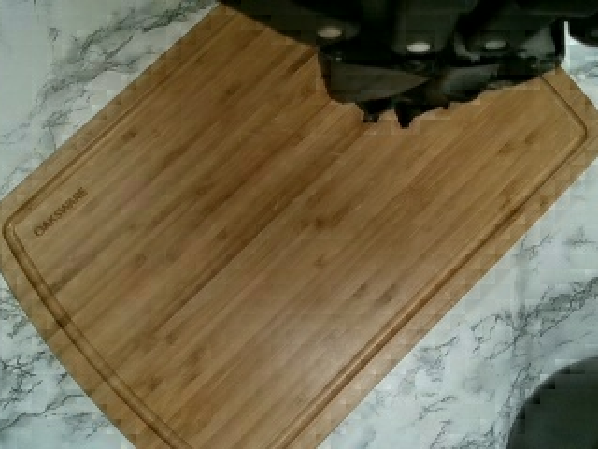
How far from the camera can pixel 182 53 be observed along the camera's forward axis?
46.1 centimetres

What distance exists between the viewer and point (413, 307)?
420 mm

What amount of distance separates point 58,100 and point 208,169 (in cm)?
14.1

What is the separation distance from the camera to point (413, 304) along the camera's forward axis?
42.0 cm

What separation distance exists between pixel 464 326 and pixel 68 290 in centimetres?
29.3

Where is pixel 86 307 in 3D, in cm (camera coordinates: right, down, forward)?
(-15.7, 6.1, 42.5)

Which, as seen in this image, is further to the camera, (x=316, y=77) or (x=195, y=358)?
(x=316, y=77)

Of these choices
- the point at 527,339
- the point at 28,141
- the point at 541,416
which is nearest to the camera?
the point at 541,416

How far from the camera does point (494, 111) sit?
17.25 inches

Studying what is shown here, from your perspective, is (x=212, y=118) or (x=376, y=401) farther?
(x=212, y=118)

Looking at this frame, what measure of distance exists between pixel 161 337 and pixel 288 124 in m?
0.185

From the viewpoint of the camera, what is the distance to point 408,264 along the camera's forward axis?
0.422 m

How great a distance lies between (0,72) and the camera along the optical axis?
0.473 m

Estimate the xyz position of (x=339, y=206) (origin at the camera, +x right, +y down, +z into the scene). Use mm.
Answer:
(30, -13, 429)

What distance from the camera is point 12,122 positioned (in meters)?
0.462

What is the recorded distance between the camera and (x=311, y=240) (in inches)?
16.74

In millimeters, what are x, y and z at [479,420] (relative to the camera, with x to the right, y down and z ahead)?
(127, 138, 413)

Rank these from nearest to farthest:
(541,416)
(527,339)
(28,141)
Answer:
1. (541,416)
2. (527,339)
3. (28,141)

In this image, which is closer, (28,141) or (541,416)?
(541,416)

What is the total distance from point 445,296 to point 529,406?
9.5 centimetres

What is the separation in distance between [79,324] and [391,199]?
0.814 feet

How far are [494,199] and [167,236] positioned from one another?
0.801ft

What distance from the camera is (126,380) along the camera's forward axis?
0.416m
